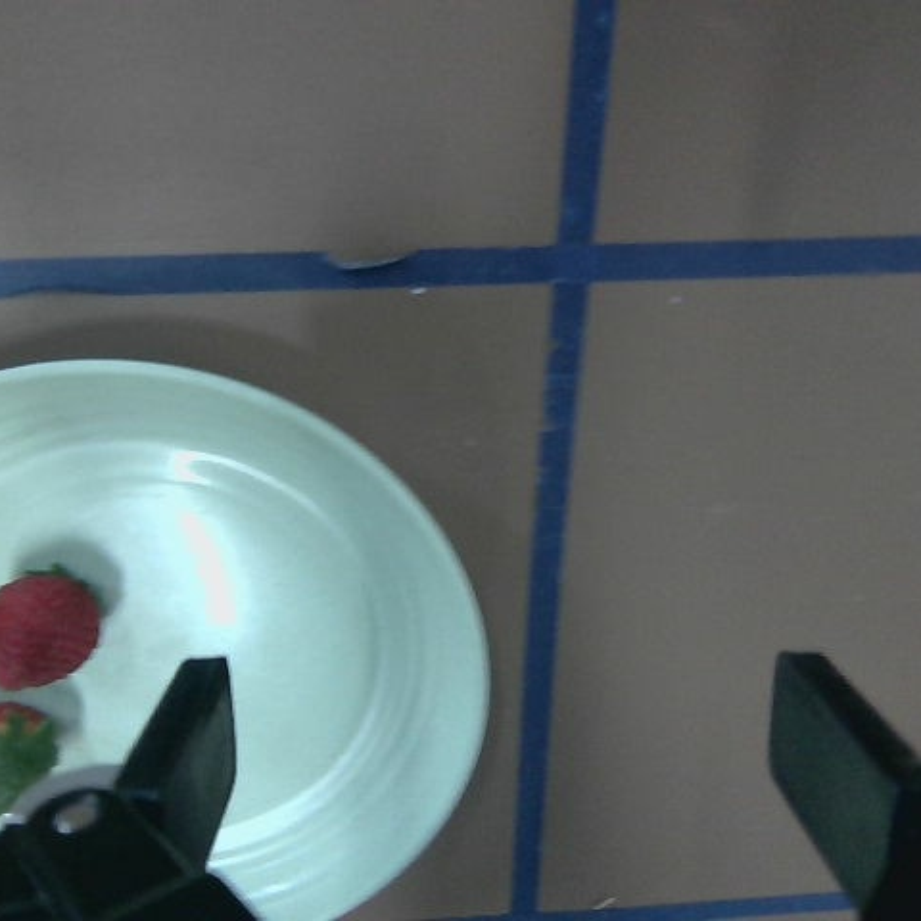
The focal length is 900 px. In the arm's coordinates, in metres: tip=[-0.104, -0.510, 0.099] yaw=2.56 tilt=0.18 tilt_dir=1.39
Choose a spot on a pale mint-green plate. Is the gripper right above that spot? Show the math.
Pale mint-green plate: pixel (238, 532)
Spot straight below the gripper: (457, 465)
Error right in the image ≈ -0.062 m
Error up in the image ≈ -0.015 m
Image right, in the arm's axes = (cos(yaw), sin(yaw)) = (cos(2.56), sin(2.56)) = (-0.836, 0.549)
Image up, in the arm's axes = (-sin(yaw), cos(yaw)) = (-0.549, -0.836)
Move = error right · image right + error up · image up = -0.062 · (-0.836, 0.549) + (-0.015) · (-0.549, -0.836) = (0.060, -0.021) m
Goal = tip + move = (-0.104, -0.510) + (0.060, -0.021) = (-0.044, -0.531) m
Length of the move = √(0.060² + (-0.021)²) = 0.064 m
Lined up (within 0.02 m)? 0.064 ≥ 0.02, so no
